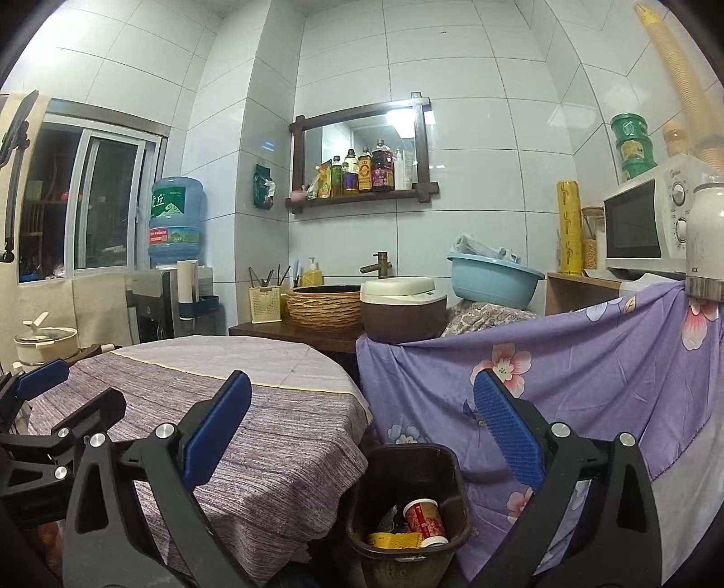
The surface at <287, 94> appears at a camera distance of 1307 mm.
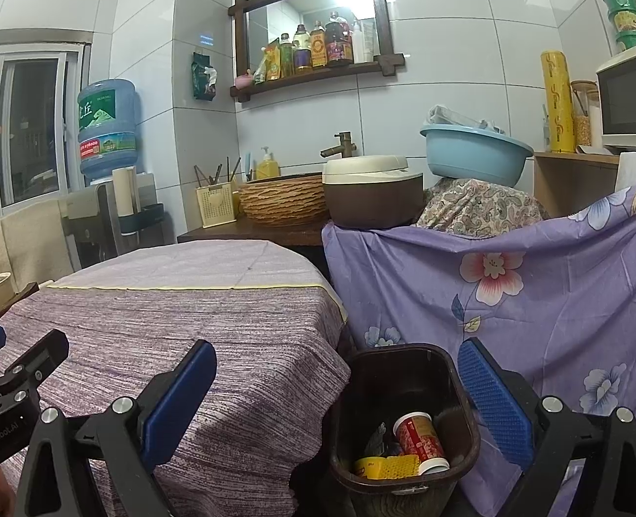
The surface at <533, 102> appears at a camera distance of 837 mm.
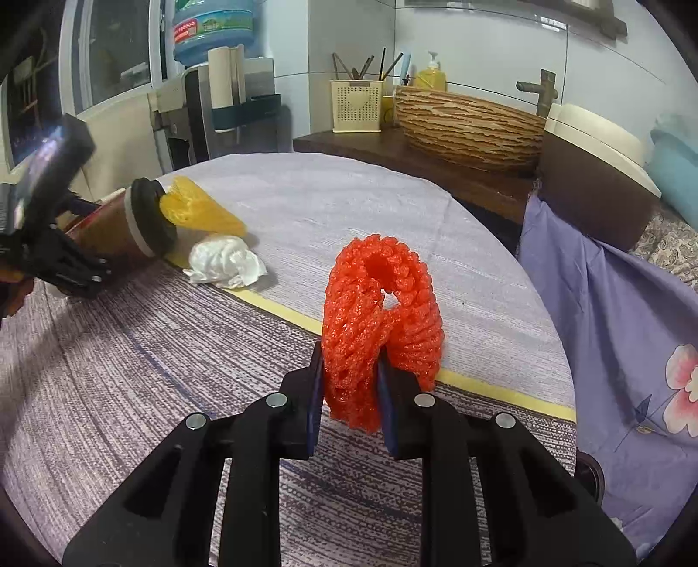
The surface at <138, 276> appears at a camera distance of 217 mm.
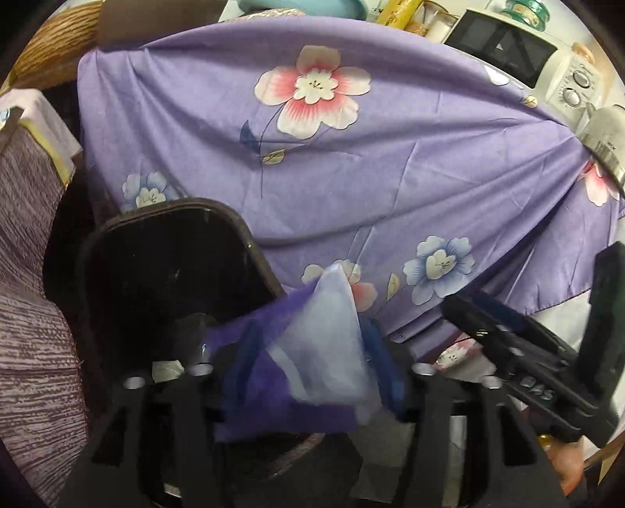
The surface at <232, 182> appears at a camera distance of 373 mm.
